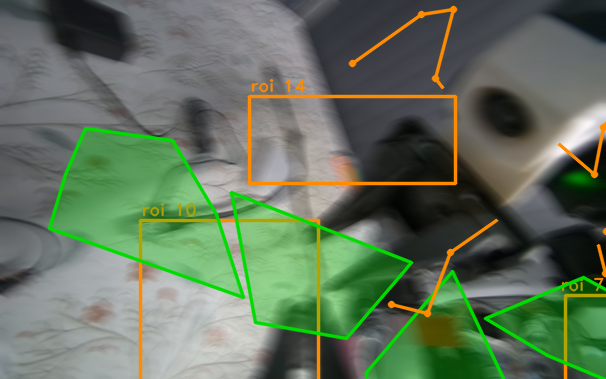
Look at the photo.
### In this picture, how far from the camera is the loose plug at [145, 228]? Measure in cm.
Around 18.0 centimeters.

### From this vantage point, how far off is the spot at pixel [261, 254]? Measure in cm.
Around 30.1 centimeters.

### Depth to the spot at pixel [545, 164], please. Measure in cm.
Around 7.3 centimeters.

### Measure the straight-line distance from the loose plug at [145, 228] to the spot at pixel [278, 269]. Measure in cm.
Around 18.8 centimeters.

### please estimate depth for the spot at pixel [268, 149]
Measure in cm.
Around 34.6 centimeters.

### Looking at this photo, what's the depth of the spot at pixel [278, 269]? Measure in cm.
Around 31.9 centimeters.

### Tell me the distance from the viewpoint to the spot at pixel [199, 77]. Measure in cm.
Around 29.4 centimeters.

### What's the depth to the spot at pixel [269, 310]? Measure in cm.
Around 28.5 centimeters.

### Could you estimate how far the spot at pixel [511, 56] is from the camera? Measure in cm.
Around 6.5 centimeters.

